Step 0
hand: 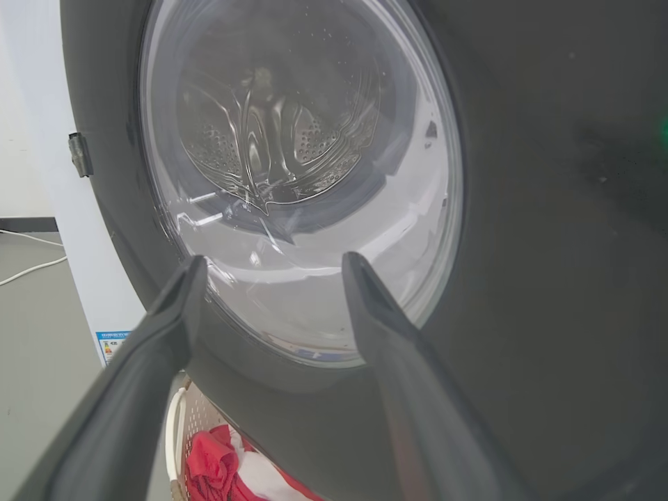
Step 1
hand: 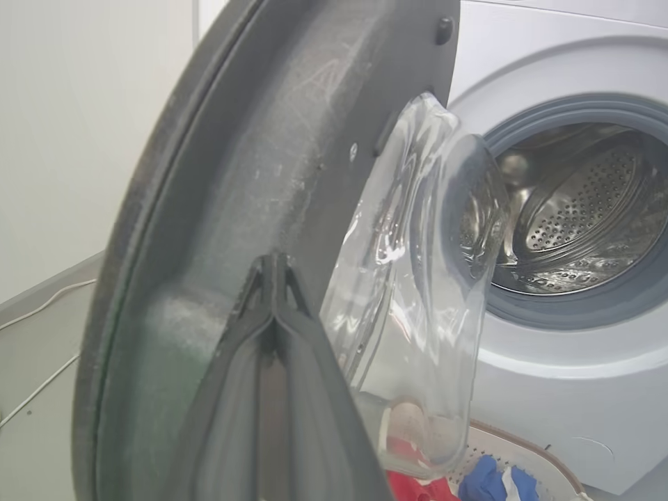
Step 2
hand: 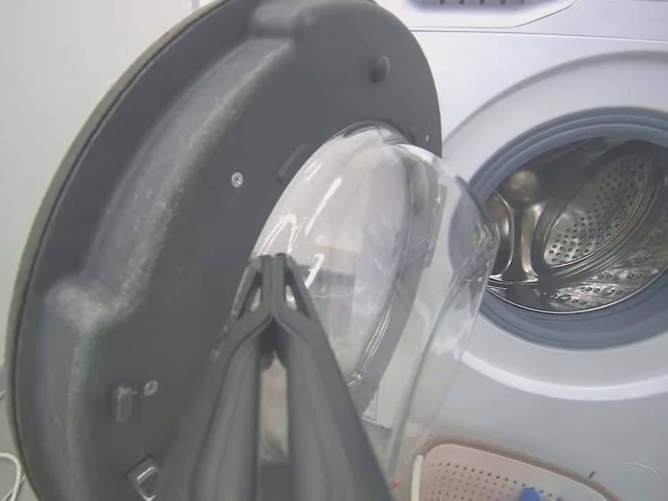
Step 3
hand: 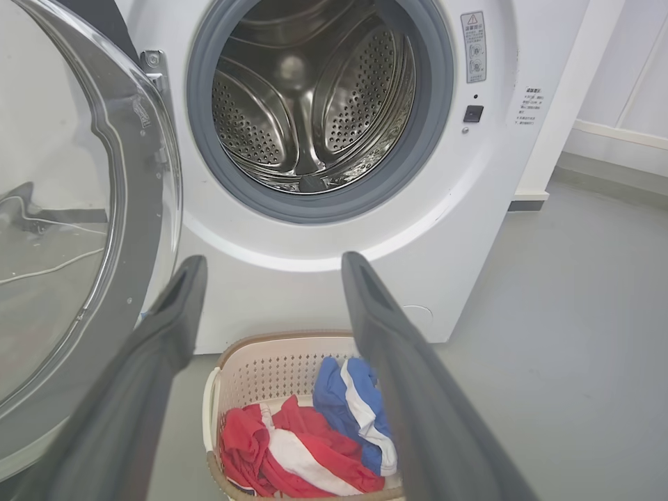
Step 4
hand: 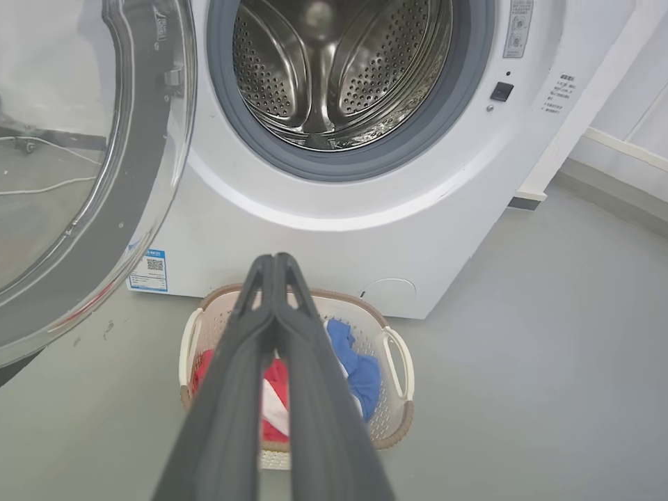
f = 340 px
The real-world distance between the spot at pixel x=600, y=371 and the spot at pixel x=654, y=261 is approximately twenty-eight inches.
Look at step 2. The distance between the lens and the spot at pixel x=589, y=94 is seventeen inches.
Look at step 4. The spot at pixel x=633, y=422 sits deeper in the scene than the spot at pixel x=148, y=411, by ten inches.
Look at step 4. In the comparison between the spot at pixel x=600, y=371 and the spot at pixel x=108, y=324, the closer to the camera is the spot at pixel x=108, y=324.
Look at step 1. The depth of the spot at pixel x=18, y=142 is twenty-four inches.
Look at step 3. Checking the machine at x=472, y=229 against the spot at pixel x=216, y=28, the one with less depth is the spot at pixel x=216, y=28.
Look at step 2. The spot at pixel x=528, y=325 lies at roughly twenty-two inches from the camera.
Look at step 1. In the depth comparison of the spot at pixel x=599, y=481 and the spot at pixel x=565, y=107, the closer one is the spot at pixel x=565, y=107.
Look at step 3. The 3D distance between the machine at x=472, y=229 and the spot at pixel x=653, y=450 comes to twenty inches.
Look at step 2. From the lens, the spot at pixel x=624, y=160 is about thirty inches away.
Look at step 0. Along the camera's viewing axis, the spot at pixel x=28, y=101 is twelve inches out.
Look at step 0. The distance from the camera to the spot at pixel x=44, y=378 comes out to twenty-two inches.
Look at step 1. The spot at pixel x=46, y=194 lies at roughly twenty-eight inches from the camera.
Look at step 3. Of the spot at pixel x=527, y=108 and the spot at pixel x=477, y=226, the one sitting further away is the spot at pixel x=477, y=226.
